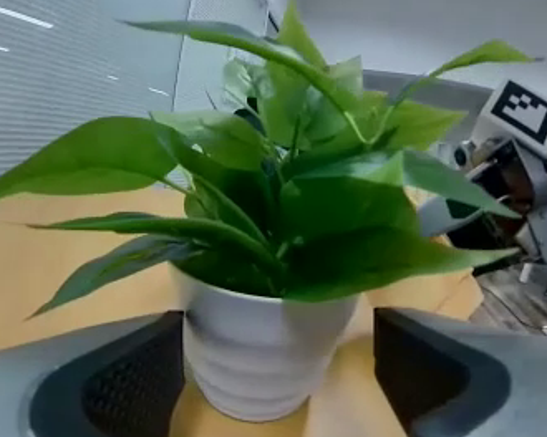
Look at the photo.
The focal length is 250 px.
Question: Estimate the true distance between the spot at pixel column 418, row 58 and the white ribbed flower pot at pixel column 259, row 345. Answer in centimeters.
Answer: Roughly 368.3 centimeters.

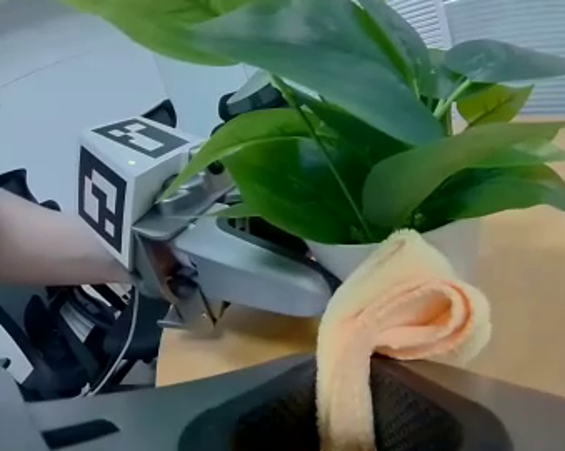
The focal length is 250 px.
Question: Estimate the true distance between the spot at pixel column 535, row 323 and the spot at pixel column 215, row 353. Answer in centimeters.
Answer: Roughly 26.2 centimeters.

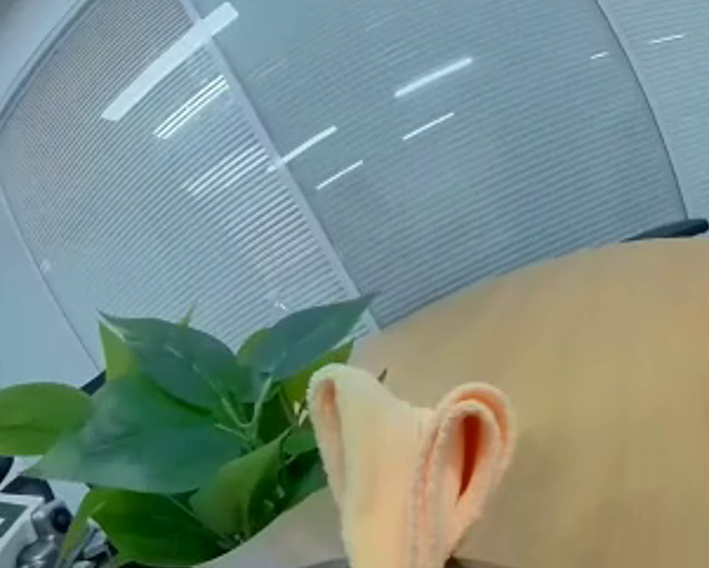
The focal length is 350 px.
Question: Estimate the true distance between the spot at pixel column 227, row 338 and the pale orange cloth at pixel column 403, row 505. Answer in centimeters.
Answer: Roughly 121.2 centimeters.

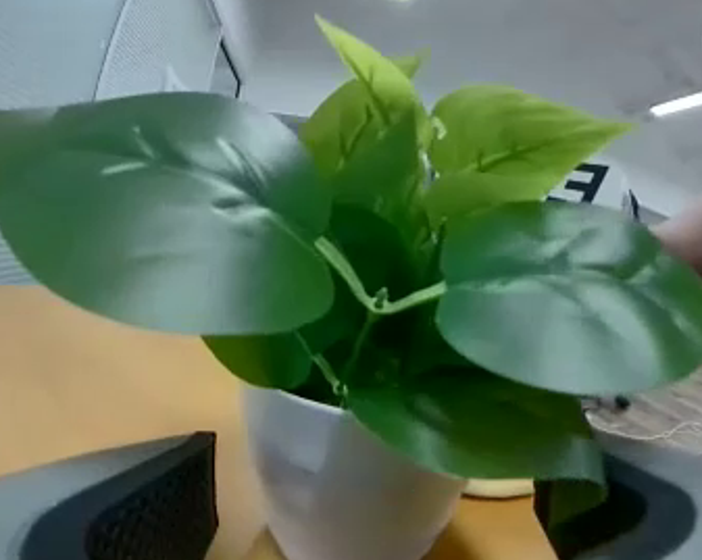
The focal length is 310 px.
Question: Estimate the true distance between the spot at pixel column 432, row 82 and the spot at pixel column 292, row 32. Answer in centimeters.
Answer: Roughly 164.5 centimeters.

